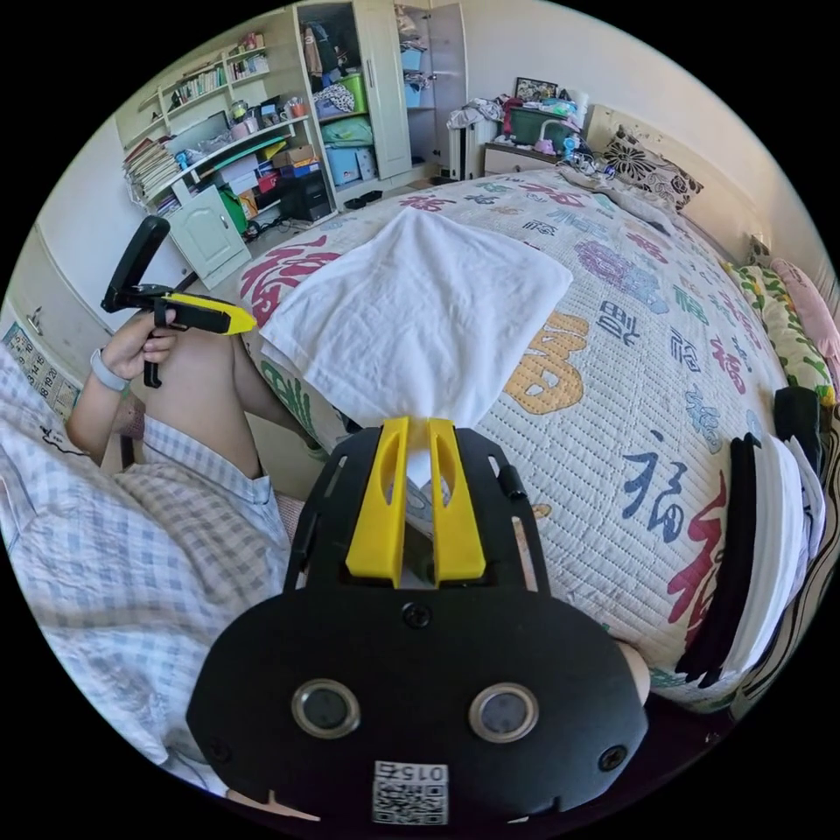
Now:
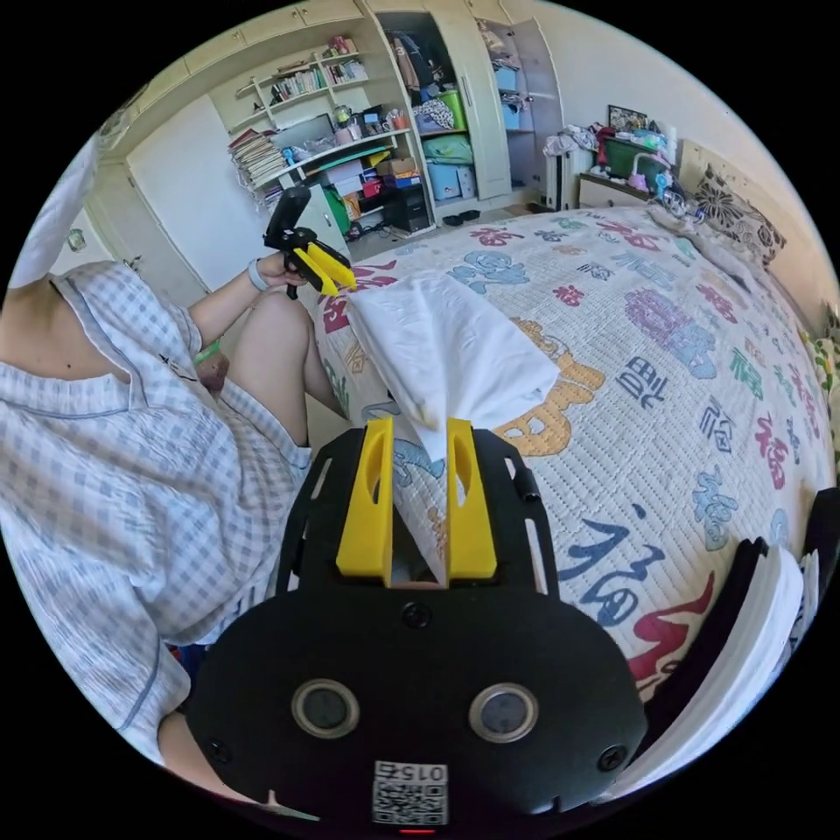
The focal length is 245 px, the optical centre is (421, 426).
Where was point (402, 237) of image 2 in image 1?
[305, 228]
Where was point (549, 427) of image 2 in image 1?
[561, 378]
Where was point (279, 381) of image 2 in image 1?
[212, 402]
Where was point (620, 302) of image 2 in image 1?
[572, 254]
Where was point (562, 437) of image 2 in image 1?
[575, 384]
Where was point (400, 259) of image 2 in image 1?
[330, 234]
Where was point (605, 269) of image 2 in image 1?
[548, 225]
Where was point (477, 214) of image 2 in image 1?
[379, 195]
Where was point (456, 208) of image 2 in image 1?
[357, 191]
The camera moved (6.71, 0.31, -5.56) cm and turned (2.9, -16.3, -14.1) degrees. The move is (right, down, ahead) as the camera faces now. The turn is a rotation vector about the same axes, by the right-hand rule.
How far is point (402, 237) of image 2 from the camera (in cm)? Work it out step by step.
Match in image 1: (305, 228)
Lens distortion: too large to triangulate
Depth by eye: about 155.1 cm
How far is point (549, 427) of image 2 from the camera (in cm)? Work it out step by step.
Match in image 1: (561, 378)
Lens distortion: too large to triangulate
Depth by eye: about 21.6 cm
